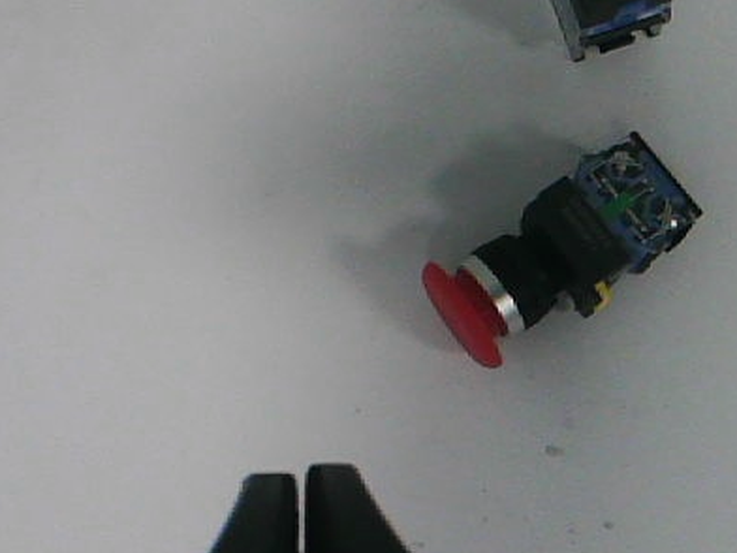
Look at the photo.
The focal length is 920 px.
Q1. Please tell me the depth of the spot at [83, 249] as seen from the camera.
1. 13.3 inches
2. 58.8 inches
3. 123.6 inches
4. 27.9 inches
A1. 1

Q2. Tell me which of the spot at [422, 12] and the spot at [596, 281] is more distant from the lens.
1. the spot at [596, 281]
2. the spot at [422, 12]
A2. 2

Q3. From where this photo was taken, how far away is the spot at [249, 294]?
1. 23.7 inches
2. 12.8 inches
A3. 2

Q4. So how far away from us is the spot at [297, 49] in this picture?
1. 18.8 inches
2. 13.4 inches
A4. 2

Q5. Check whether the distance from the camera to the spot at [736, 412] exceeds 24 inches.
1. Yes
2. No
A5. 2

Q6. Need depth of the spot at [254, 147] from the camera.
1. 133.4 inches
2. 13.2 inches
3. 28.6 inches
4. 61.7 inches
A6. 2

